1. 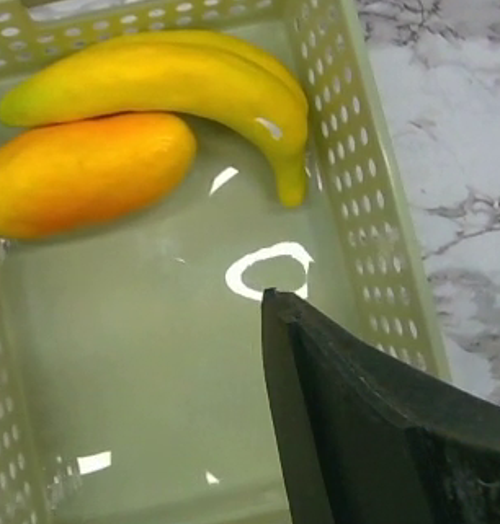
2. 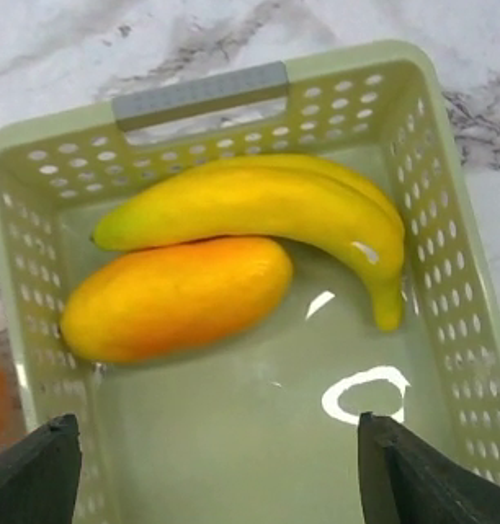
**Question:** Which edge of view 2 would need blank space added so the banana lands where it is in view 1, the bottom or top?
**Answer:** bottom

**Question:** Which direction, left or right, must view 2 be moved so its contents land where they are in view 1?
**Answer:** left

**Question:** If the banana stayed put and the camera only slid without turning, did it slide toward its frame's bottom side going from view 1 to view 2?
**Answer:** no

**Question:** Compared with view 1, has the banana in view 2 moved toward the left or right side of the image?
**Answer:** right

